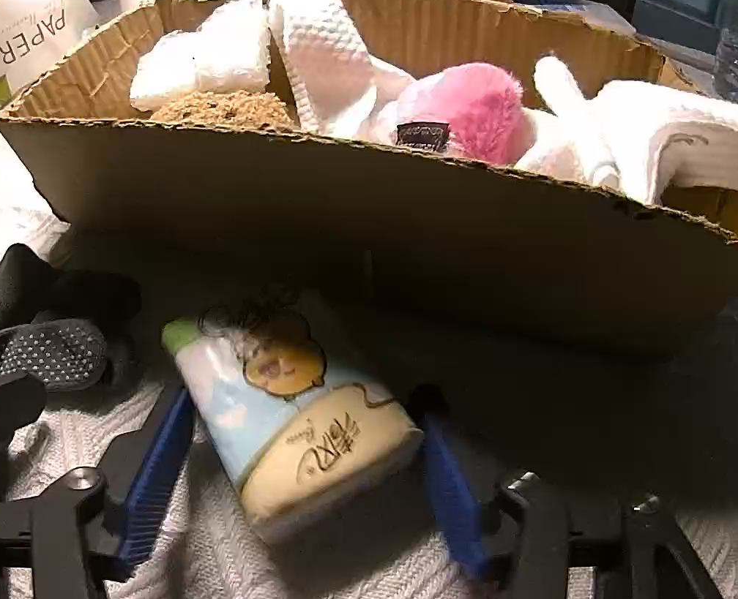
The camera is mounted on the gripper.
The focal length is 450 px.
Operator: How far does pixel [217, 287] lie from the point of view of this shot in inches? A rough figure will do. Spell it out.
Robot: six inches
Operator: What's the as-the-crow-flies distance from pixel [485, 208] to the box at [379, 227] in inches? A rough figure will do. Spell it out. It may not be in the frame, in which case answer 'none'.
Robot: one inch
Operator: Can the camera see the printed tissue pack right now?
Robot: yes
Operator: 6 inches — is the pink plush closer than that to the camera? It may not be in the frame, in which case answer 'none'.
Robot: yes
